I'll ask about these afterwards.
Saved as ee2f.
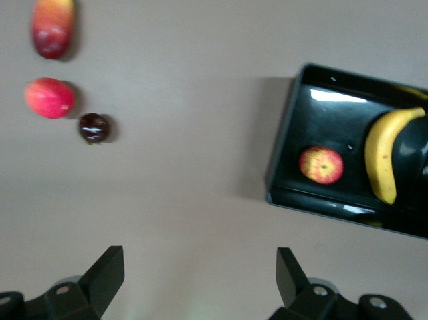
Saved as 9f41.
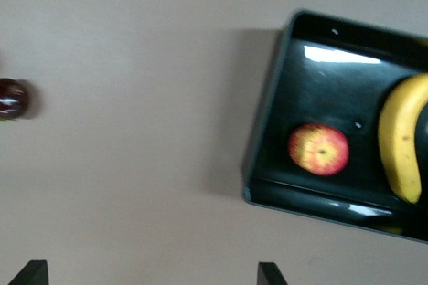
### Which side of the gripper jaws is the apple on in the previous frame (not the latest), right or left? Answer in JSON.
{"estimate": "right"}

